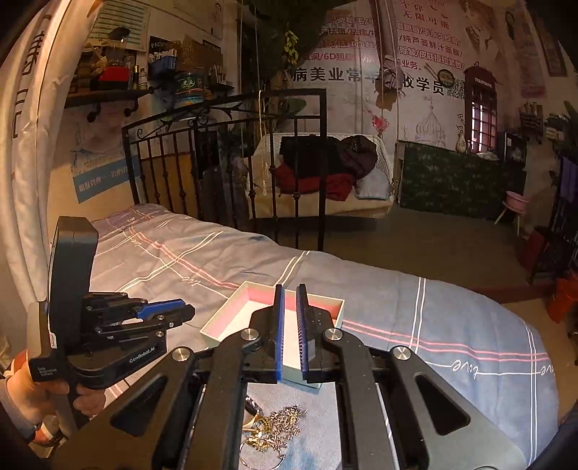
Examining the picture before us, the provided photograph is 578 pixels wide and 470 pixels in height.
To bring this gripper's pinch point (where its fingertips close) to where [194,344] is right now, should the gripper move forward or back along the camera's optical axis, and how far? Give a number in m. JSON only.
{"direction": "forward", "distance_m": 0.212}

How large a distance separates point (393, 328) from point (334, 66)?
2.794 metres

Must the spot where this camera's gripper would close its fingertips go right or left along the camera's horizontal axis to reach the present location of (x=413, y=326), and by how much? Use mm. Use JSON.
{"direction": "right", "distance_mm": 233}

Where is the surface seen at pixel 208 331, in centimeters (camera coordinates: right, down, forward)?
(-13.4, 16.6, 33.4)

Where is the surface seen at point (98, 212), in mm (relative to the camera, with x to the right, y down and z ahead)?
(-1176, -133, 1005)

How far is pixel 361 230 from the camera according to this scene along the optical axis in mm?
1851

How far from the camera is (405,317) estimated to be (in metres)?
0.367

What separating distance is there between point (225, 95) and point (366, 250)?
2230 millimetres

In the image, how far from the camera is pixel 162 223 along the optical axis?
79.7 cm

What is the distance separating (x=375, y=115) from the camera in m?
2.238

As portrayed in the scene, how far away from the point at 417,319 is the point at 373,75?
8.981ft

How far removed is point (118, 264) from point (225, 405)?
72.7 centimetres

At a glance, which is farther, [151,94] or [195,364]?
[151,94]

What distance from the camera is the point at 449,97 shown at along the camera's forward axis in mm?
1832

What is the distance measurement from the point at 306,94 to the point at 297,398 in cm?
100.8

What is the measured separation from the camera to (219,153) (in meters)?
1.746

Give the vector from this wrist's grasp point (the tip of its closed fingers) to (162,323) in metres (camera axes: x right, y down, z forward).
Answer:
(-0.109, 0.041, 0.028)

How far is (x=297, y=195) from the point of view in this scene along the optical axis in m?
1.042

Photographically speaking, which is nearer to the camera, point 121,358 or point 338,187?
point 121,358

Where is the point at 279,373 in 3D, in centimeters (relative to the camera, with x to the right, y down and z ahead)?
(-0.3, 4.8, 6.5)

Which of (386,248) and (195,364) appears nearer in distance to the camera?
(195,364)

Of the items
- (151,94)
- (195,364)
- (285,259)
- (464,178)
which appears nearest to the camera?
(195,364)

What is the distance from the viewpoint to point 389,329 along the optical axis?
349 mm

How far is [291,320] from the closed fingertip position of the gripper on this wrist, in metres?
0.294

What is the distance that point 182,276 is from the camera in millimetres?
526

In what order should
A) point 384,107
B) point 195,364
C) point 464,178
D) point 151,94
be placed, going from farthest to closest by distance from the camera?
point 384,107 → point 464,178 → point 151,94 → point 195,364

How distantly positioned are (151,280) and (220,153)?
1555 millimetres
